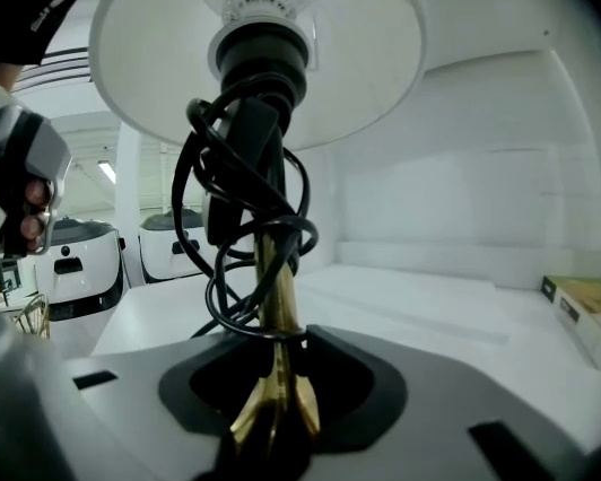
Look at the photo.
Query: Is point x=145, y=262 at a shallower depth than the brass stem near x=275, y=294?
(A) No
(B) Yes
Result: A
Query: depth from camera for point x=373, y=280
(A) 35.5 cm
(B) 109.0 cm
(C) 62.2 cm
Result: A
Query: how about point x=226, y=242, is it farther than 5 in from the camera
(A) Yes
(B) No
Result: B
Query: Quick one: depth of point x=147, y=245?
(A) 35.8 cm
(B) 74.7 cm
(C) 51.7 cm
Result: B
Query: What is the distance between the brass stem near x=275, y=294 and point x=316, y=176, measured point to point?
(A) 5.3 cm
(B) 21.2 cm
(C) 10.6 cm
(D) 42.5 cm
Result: D
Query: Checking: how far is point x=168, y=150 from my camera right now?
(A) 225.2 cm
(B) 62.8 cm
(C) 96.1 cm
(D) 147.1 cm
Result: A
